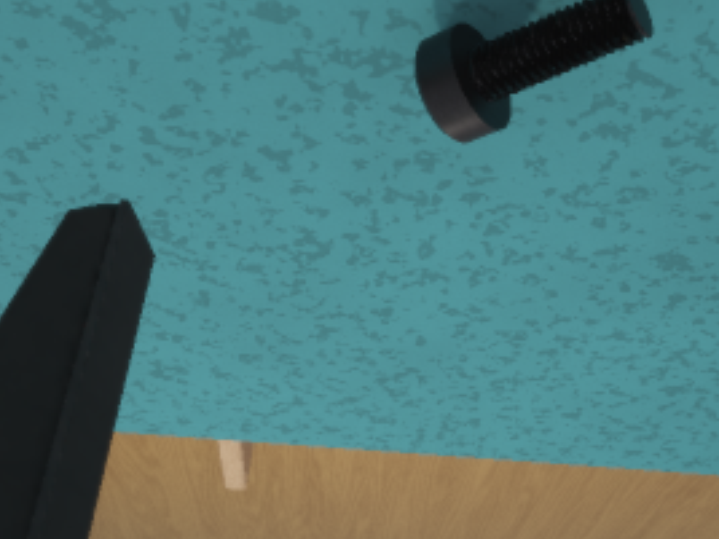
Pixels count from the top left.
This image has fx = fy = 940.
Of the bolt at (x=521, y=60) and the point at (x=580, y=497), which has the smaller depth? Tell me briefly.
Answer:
It looks like the bolt at (x=521, y=60) is nearer.
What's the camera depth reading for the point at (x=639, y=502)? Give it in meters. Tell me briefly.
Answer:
Maybe 2.742 m.
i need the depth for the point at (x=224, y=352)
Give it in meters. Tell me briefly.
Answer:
Close to 0.269 m.
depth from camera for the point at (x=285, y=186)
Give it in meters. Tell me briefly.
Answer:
About 0.200 m.
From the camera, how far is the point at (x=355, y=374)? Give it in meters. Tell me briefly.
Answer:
0.274 m, roughly.
